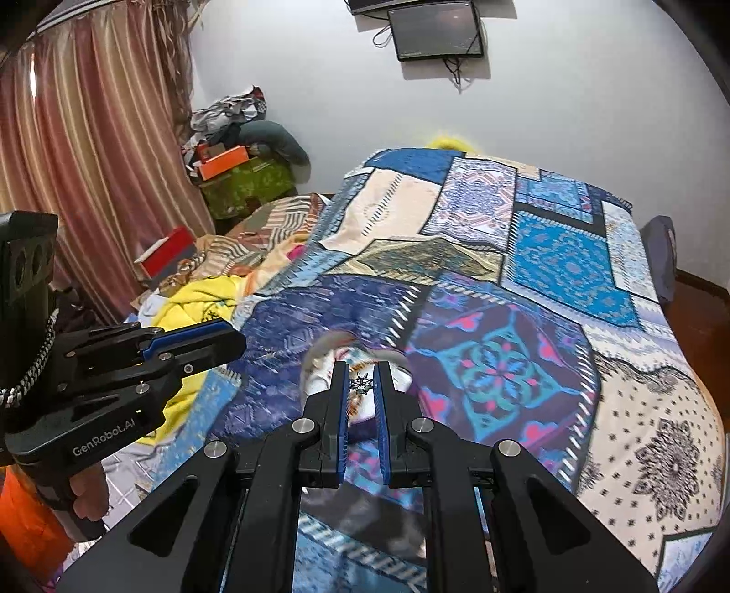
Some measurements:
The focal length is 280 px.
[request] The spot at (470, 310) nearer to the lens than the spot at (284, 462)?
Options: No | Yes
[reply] No
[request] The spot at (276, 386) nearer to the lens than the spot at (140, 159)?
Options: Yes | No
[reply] Yes
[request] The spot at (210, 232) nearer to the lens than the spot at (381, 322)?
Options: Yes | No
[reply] No
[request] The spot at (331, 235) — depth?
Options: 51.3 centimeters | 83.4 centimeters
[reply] 51.3 centimeters
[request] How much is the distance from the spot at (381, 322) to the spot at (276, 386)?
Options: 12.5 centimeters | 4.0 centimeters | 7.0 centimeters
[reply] 12.5 centimeters
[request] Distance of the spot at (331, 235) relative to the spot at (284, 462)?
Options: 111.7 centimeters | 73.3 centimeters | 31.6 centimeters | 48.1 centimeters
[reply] 48.1 centimeters
